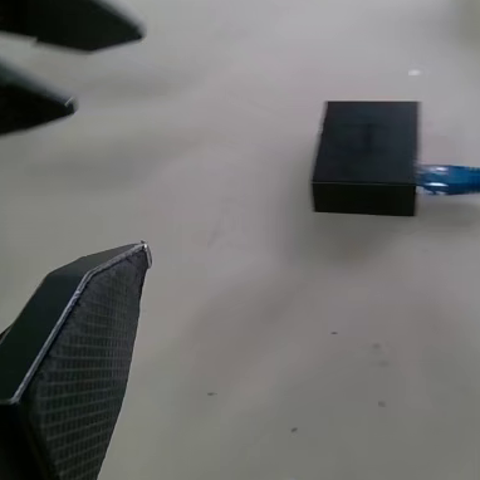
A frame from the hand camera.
Can I get the width of the small black box?
1) 0.063 meters
2) 0.038 meters
2) 0.038 meters
Report the depth value at the small black box.
1) 0.300 meters
2) 0.187 meters
2) 0.187 meters
